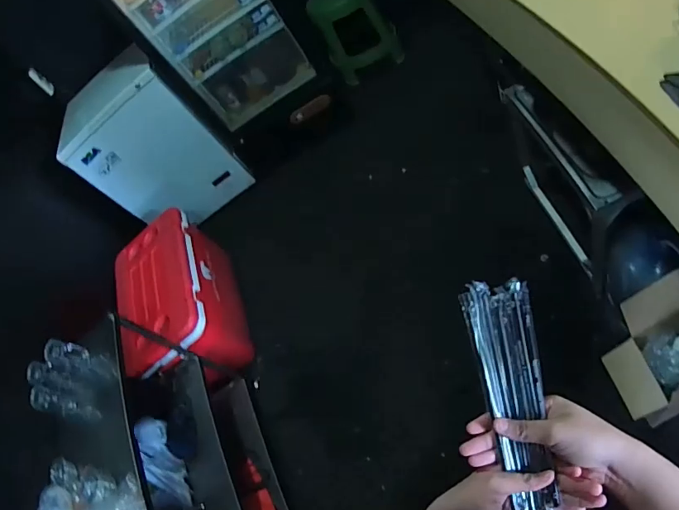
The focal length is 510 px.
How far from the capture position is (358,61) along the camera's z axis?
2.416 meters

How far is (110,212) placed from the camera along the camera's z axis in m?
2.666

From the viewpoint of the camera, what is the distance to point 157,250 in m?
1.870

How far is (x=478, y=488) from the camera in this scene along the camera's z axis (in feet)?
1.322

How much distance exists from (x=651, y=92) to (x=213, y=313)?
1.493 meters

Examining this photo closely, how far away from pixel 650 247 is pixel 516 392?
34.84 inches

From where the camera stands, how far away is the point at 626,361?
1000mm

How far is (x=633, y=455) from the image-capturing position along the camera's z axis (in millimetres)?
354

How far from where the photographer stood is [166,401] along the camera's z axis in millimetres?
1541

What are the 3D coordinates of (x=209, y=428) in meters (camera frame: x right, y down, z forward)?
(-0.420, 0.506, 1.474)

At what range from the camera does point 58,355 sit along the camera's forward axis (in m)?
1.238

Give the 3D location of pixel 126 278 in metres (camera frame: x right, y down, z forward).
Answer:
(-0.855, 0.057, 1.899)

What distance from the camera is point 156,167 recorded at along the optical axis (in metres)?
2.162

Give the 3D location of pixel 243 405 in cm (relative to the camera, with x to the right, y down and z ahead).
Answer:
(-36.8, 52.8, 178.9)

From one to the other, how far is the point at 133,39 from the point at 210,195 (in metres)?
0.851

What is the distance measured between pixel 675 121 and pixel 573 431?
1.719 ft
